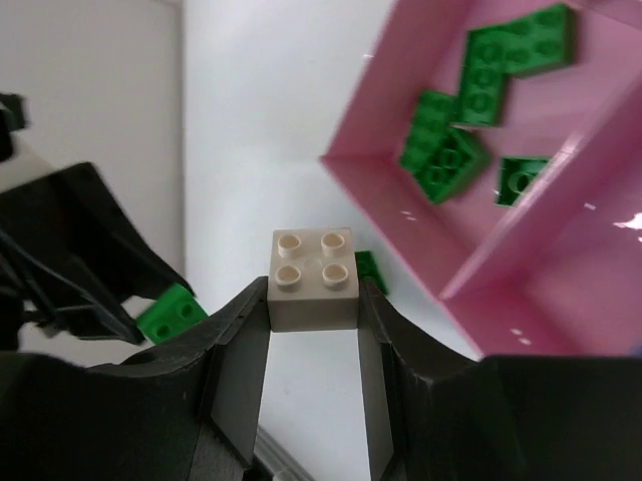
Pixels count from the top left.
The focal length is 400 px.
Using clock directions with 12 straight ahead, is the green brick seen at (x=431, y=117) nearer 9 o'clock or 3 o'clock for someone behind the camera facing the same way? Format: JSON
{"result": "3 o'clock"}
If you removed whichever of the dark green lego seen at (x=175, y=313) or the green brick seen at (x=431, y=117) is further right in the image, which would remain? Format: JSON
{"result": "the dark green lego"}
